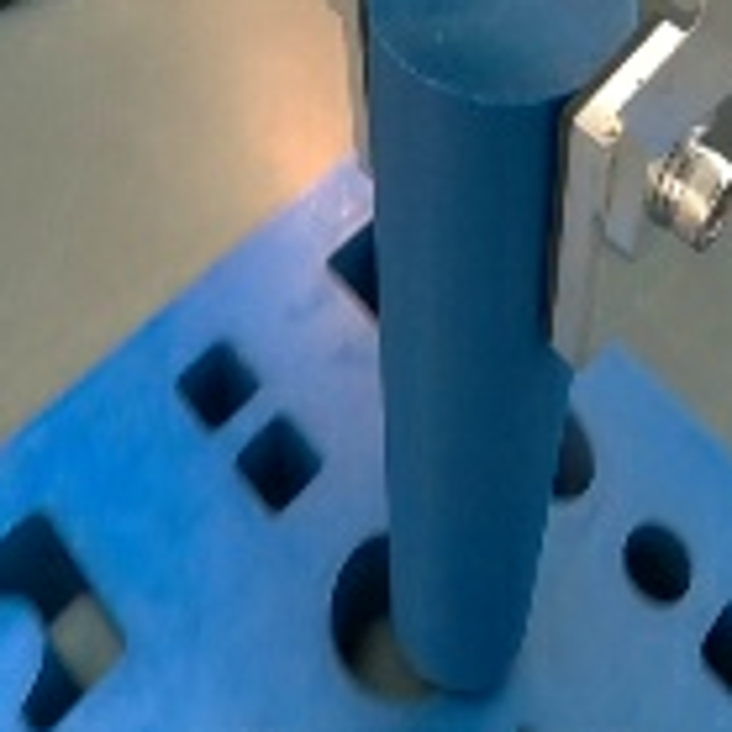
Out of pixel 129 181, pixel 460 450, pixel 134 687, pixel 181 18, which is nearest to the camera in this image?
pixel 460 450

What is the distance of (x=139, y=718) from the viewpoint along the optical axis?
0.24 metres

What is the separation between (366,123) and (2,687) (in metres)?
0.18

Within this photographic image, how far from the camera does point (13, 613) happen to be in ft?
0.83

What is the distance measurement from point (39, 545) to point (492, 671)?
154 millimetres

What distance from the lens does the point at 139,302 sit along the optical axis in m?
0.37

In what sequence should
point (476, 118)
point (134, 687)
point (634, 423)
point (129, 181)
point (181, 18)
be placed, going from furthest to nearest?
point (181, 18) → point (129, 181) → point (634, 423) → point (134, 687) → point (476, 118)

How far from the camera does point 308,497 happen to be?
0.882ft

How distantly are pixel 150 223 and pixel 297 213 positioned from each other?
99mm

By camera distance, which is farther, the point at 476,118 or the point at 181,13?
the point at 181,13

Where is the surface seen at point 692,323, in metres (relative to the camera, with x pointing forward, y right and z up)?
(0.360, 0.148, 0.014)

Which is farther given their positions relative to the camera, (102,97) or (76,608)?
(102,97)

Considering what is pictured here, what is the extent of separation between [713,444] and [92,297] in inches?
10.33

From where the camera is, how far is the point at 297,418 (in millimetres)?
283

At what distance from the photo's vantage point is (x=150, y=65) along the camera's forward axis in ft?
1.45

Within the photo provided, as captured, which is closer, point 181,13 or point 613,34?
point 613,34

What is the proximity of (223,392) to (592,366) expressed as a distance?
0.14m

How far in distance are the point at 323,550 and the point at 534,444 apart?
119 mm

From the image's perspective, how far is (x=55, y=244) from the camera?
0.39 metres

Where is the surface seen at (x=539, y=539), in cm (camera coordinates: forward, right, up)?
(18.5, 4.0, -3.0)

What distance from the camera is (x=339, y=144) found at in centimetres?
41.5

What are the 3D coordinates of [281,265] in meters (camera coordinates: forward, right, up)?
(0.313, -0.031, 0.028)

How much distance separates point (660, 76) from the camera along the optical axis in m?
0.10
